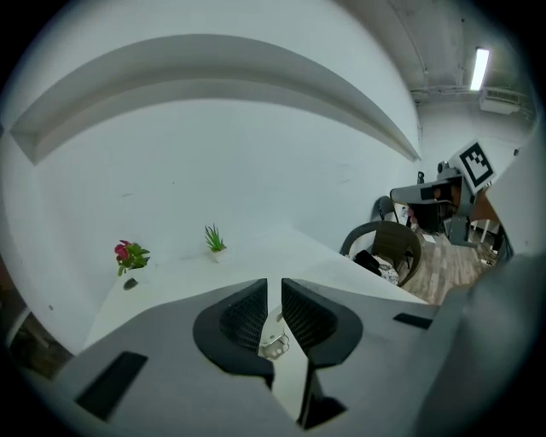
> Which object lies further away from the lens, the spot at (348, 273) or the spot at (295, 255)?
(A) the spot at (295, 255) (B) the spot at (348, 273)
(A)
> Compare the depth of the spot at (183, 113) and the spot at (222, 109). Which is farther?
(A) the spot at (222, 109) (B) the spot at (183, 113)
(A)
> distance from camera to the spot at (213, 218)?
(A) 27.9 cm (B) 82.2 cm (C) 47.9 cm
(C)
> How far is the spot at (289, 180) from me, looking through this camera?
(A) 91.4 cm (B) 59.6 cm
(B)
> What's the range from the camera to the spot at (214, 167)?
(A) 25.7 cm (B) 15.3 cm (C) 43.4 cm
(C)
